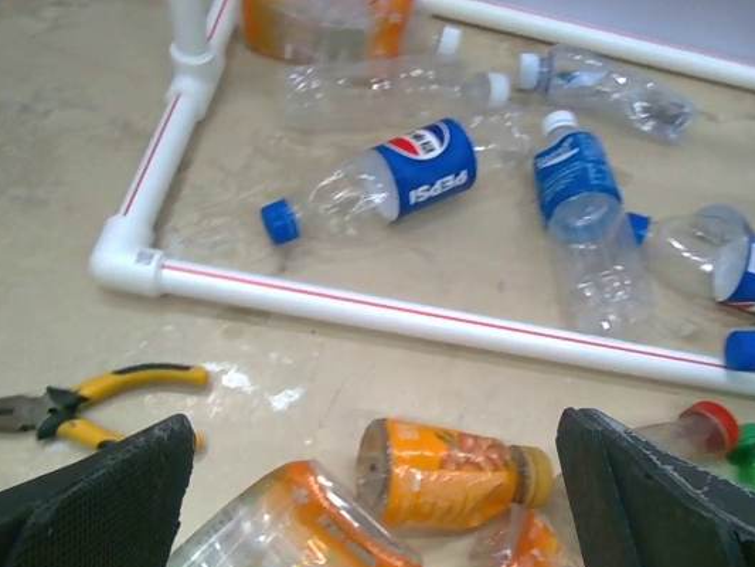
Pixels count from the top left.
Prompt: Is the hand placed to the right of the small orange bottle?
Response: No.

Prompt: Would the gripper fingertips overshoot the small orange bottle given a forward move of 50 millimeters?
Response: No.

